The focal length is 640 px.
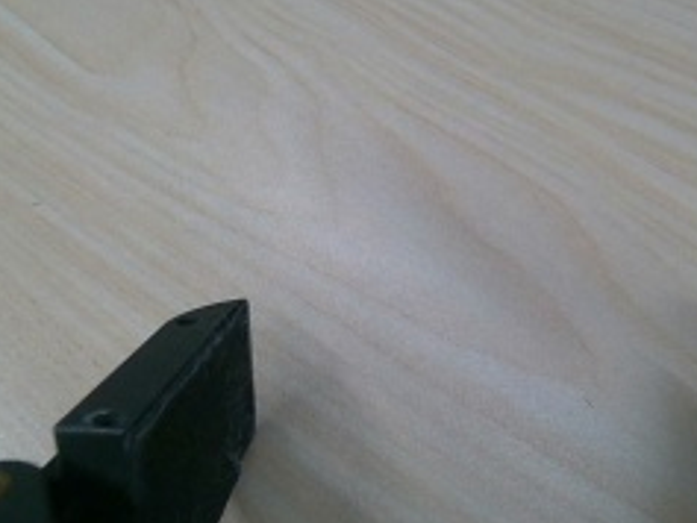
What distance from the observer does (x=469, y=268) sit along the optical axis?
11.9cm

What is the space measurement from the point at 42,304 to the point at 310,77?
0.240 ft

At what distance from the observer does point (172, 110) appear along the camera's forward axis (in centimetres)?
14.7

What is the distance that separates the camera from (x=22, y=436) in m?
0.109

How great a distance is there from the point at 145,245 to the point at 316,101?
0.159 ft

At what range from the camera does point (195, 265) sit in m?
0.125

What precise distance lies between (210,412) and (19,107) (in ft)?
0.346

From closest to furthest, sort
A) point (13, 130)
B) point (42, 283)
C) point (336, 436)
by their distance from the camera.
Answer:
point (336, 436)
point (42, 283)
point (13, 130)

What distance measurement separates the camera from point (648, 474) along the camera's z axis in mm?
95

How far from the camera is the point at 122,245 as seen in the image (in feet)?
0.423

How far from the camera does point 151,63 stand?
155mm

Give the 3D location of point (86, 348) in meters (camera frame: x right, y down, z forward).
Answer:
(-0.046, 0.015, 0.117)

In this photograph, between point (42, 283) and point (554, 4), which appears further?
point (554, 4)

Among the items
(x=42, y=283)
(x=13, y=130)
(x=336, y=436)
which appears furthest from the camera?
(x=13, y=130)

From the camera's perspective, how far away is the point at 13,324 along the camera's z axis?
12.1 centimetres

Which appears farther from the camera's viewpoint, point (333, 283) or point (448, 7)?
point (448, 7)

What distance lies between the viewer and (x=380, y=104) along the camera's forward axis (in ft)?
0.470

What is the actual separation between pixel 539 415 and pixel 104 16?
0.139 metres

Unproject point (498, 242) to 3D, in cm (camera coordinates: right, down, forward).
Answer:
(2.9, -0.4, 12.1)

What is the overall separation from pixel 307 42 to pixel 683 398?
11.3 cm

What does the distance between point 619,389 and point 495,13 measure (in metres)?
0.099

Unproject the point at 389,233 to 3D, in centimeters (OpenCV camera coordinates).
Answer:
(0.8, -0.5, 12.5)
